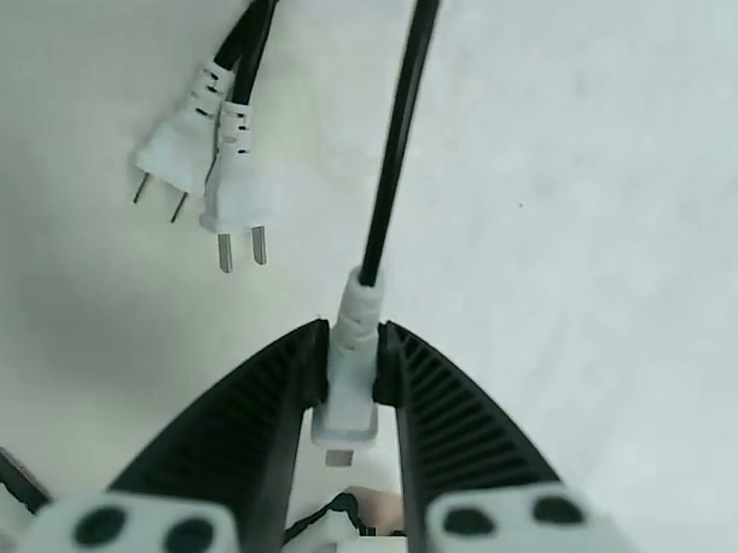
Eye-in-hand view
Compute the depth of pixel <673, 337> in camera coordinates.
205 mm.
Kindly provide the distance between pixel <493, 95> and pixel <673, 337>.
116 mm.
closer one? pixel <534, 89> / pixel <565, 505>
Pixel <565, 505>.
If you stretched a string from pixel <285, 322> straight to pixel <683, 164>, how long would it be?
142 mm.
How far does the camera sit from pixel <683, 164>?
170 mm.
What's the depth of pixel <493, 95> in this frame?
160 mm.
Camera distance of pixel <201, 354>?
216 mm.
